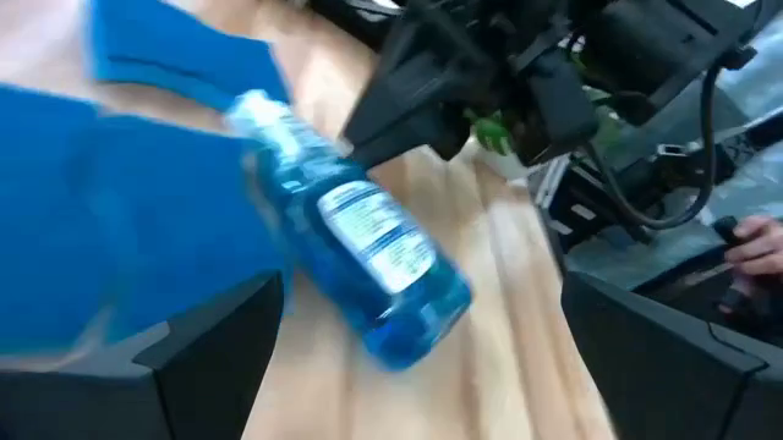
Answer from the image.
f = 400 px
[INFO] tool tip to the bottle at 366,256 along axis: 3.0 inches.
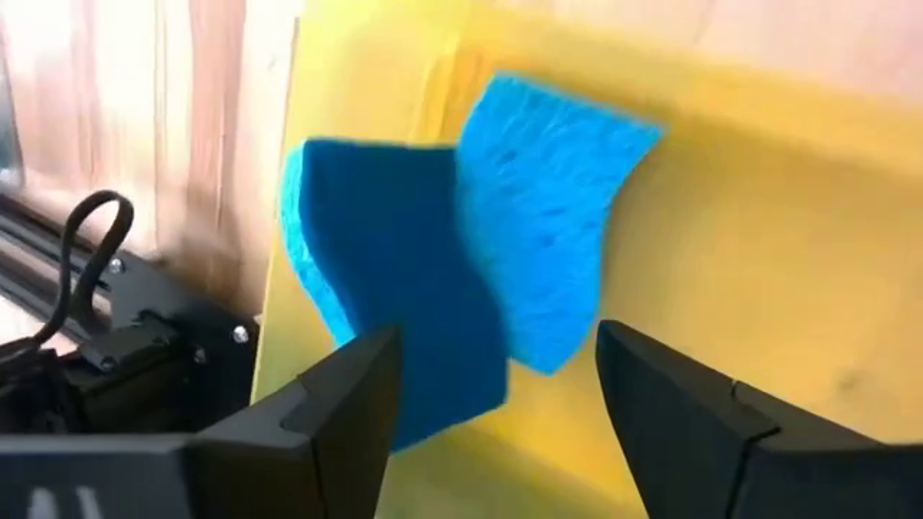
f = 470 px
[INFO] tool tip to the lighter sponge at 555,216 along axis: 2.1 inches.
